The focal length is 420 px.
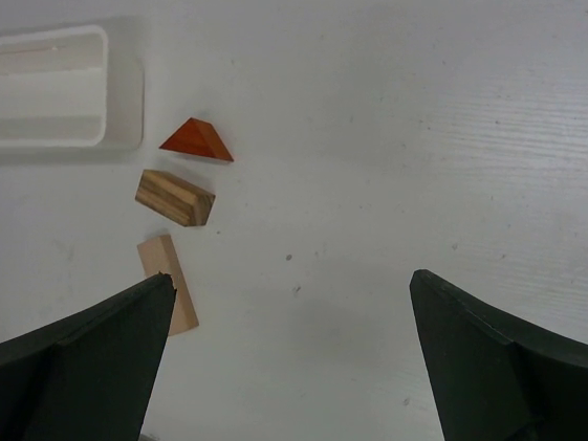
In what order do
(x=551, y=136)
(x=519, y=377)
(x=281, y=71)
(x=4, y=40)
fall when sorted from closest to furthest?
(x=519, y=377)
(x=551, y=136)
(x=281, y=71)
(x=4, y=40)

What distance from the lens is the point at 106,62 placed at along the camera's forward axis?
34.5 cm

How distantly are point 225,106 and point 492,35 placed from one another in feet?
0.696

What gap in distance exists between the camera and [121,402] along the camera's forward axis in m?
0.108

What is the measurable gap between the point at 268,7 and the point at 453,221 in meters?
0.226

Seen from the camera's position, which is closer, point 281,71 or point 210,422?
point 281,71

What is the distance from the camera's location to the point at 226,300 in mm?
366

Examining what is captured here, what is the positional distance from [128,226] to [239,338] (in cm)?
15.6

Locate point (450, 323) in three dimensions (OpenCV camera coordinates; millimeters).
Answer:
(41, 27, 108)

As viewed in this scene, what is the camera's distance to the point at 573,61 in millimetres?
260

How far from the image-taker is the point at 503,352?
0.077 metres

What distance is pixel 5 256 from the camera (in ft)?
1.570

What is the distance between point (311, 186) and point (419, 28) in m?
0.140

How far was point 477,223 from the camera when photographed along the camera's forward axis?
28.5 cm

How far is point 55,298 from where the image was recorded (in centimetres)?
45.1

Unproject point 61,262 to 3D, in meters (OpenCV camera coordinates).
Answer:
(-0.248, 0.045, 0.444)

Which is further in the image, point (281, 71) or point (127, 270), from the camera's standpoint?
point (127, 270)

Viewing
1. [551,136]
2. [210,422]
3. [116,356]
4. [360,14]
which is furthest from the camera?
[210,422]

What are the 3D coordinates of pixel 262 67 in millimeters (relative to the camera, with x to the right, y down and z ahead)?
(-26, -127, 345)

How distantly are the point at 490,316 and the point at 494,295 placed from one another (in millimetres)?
212

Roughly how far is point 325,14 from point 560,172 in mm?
206

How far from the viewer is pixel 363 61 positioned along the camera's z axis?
0.312 m

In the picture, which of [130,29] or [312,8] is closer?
[312,8]
